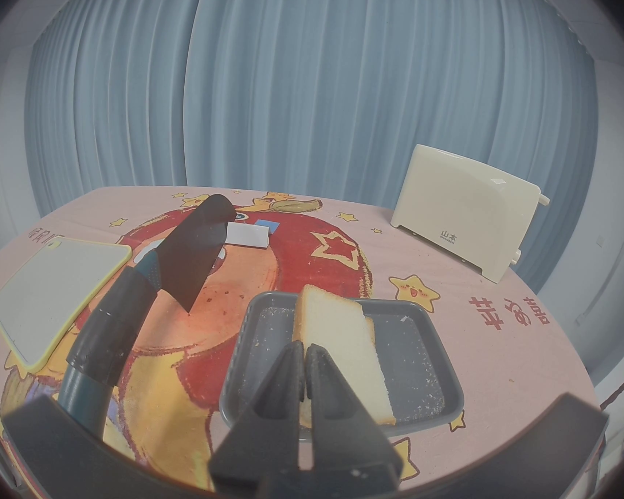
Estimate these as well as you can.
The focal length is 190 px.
Taking 51mm as the threshold, is the dark grey tray at [424, 377] beyond it from the camera? True or false? -> true
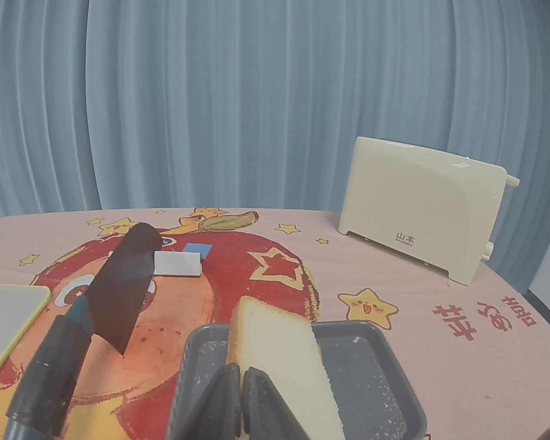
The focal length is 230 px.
Taking 1100mm as the threshold, is the point at [162, 91] beyond it from the camera? True or false? -> false
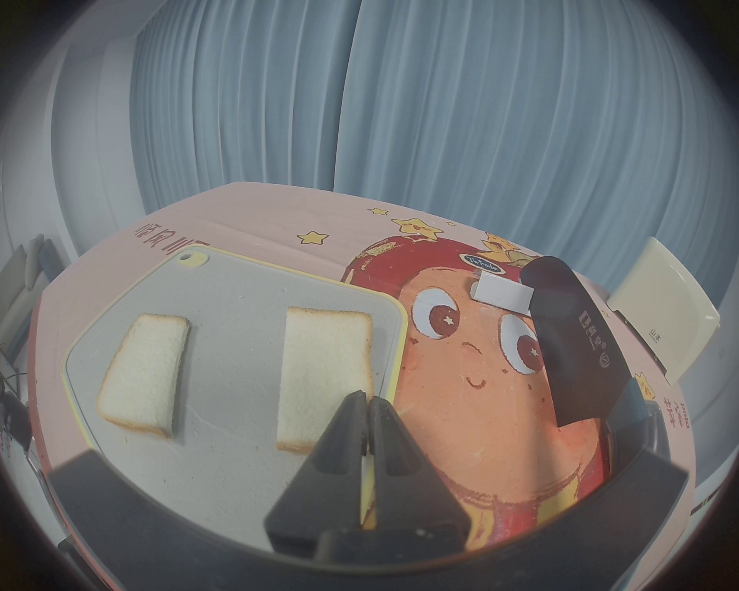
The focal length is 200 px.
Taking 400mm as the threshold, is the point at [258, 266] beyond it from the camera? True or false? -> false
